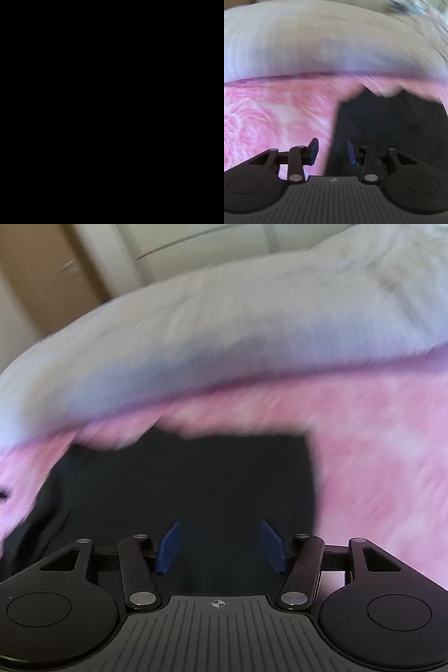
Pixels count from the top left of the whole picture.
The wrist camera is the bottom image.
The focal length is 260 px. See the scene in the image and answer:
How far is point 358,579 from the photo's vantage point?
0.061m

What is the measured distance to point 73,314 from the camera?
1604mm

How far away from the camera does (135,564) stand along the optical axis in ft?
0.239

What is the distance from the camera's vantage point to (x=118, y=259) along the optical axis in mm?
1499

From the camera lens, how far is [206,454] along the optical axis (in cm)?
31.7

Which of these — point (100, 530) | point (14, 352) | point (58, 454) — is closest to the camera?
point (100, 530)

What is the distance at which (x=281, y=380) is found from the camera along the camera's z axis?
0.364 metres

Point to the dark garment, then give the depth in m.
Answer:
(192, 486), 0.291 m

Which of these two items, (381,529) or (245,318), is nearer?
(381,529)

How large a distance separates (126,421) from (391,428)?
403 millimetres

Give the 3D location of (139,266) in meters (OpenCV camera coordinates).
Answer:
(-0.649, -1.436, 1.574)

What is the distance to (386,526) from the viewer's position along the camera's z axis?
0.200 metres

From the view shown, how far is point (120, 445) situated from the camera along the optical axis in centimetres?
38.5

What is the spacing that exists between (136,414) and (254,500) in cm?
27.2

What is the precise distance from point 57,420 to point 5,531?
0.264 metres

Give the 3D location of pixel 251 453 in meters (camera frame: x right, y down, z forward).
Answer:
(0.031, 0.006, 0.299)

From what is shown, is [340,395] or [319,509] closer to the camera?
[319,509]

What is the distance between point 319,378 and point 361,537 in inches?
9.09

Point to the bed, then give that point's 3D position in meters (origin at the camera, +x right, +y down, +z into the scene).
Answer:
(408,472), at (0.198, 0.023, 0.223)
